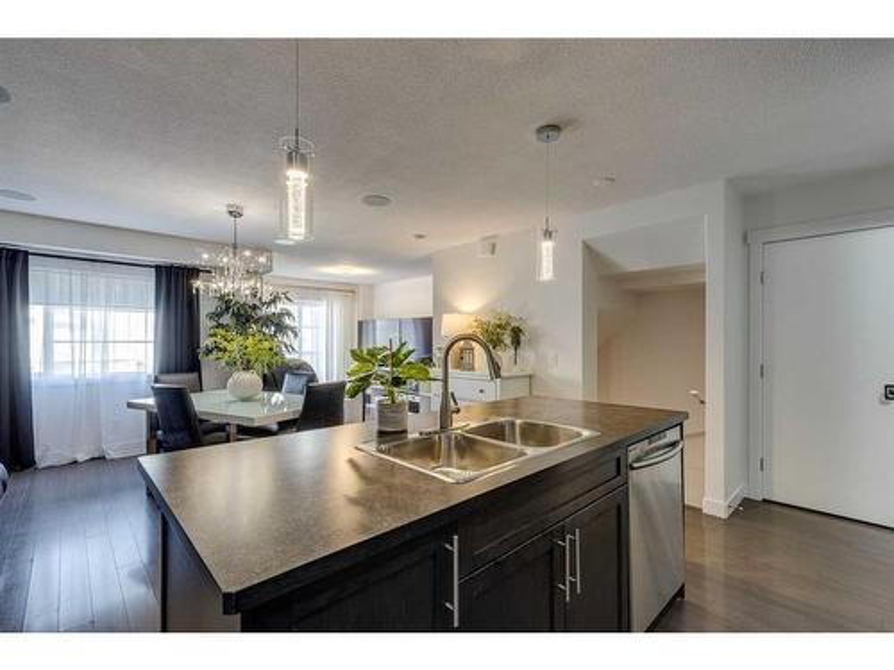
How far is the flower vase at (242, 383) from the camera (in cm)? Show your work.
Edges: (226, 385), (263, 385)
True size: about 31.2 cm
Size in pixels = 263 - 226 = 37 px
Focal length: about 430 px
Depth = focal length * true size / size in pixels = 430 * 31.2 / 37 = 362.6 cm
